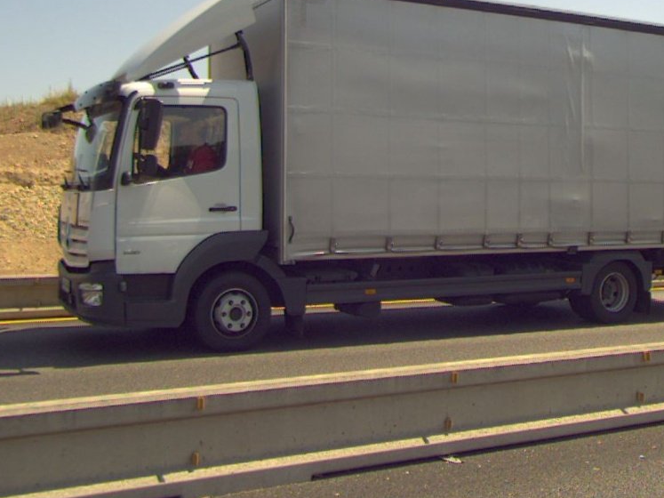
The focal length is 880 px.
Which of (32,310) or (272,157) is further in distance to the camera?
(32,310)

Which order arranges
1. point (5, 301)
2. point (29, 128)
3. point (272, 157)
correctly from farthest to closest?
point (29, 128), point (5, 301), point (272, 157)

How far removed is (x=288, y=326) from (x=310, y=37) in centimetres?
287

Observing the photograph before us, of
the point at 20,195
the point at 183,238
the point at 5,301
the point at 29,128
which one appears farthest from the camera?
the point at 29,128

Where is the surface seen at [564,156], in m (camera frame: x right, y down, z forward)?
(2.71, -1.03, 9.94)

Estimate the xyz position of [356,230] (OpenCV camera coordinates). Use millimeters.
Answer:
(266, -184, 8955)

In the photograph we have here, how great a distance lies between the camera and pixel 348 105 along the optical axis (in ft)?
28.7

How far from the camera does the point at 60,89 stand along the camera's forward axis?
51.9 metres

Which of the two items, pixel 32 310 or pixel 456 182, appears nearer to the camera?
pixel 456 182

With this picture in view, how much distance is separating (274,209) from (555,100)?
359 cm

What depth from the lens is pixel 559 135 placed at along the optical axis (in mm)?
9886

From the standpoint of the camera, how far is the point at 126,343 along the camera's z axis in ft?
28.5

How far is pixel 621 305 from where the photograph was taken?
1104cm

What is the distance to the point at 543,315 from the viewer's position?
1060 centimetres

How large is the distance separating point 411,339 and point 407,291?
570mm

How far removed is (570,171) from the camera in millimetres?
10013

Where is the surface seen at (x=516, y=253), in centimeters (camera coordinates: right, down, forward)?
(220, 6, 1029)

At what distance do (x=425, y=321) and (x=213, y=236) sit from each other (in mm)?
2719

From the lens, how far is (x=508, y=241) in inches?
382

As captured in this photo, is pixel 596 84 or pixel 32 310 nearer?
pixel 596 84

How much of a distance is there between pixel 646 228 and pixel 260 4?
5317 mm

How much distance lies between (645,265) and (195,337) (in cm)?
569

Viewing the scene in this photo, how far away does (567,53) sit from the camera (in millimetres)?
9857
